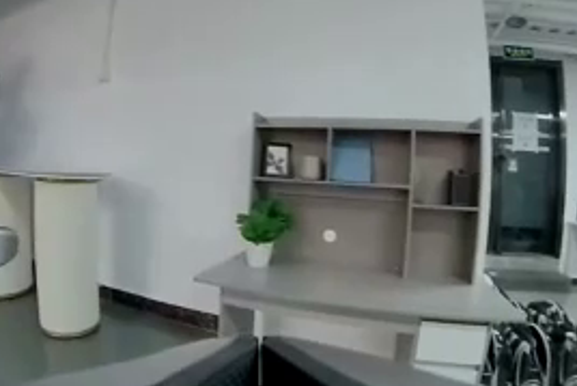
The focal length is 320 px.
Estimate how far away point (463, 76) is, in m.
1.133
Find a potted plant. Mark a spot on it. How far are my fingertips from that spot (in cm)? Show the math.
Where the fingertips would meet: at (238, 332), depth ≈ 10.7 cm
Potted plant: at (265, 223), depth ≈ 118.3 cm
Forward = object depth - fingertip depth = 118.3 - 10.7 = 107.6 cm
Right of the fingertips ≈ 3.2 cm
Down from the fingertips ≈ 10.7 cm
Distance = sqrt(forward^2 + right^2 + down^2) = sqrt(107.6^2 + 3.2^2 + 10.7^2) = 108.2 cm
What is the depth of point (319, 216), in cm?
133.5
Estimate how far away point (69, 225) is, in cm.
128.5
